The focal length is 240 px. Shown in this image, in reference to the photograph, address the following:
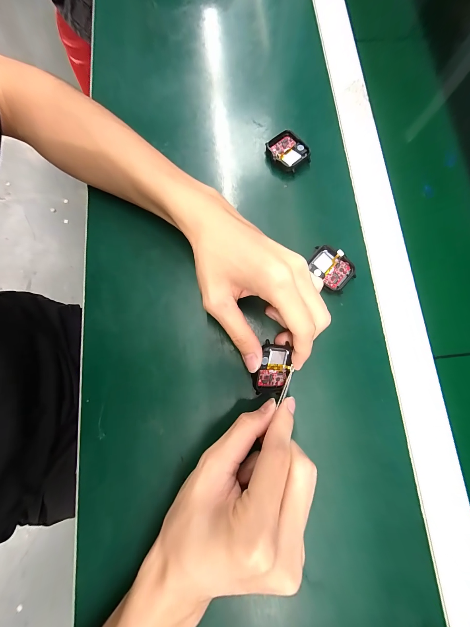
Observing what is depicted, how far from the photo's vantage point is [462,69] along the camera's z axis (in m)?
0.576

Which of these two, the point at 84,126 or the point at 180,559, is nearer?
the point at 180,559

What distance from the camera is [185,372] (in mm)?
232

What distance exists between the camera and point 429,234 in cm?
114.7

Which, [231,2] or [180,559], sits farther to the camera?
[231,2]

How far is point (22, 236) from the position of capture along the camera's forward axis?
3.593 ft

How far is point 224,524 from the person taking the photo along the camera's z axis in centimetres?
13.9

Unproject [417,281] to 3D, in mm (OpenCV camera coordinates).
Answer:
(947, -168, 1231)

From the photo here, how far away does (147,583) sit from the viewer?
0.519ft

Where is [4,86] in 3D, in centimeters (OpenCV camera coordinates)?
(-21.7, -21.4, 22.3)

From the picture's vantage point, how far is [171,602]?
151mm

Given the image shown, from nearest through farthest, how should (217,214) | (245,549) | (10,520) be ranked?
(245,549) → (217,214) → (10,520)

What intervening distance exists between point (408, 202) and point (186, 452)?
4.236ft

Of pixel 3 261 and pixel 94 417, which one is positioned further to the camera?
pixel 3 261

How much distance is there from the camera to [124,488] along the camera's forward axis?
0.215 m

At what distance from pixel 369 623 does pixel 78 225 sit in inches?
55.78

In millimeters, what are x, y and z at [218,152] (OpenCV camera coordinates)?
(-19, -186, 275)

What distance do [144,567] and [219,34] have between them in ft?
1.823

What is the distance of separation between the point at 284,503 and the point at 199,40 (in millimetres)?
508

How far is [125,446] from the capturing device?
219mm

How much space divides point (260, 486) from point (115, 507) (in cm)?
15.4

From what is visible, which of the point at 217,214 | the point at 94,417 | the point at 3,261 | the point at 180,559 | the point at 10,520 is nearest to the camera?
the point at 180,559

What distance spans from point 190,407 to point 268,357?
0.296 feet
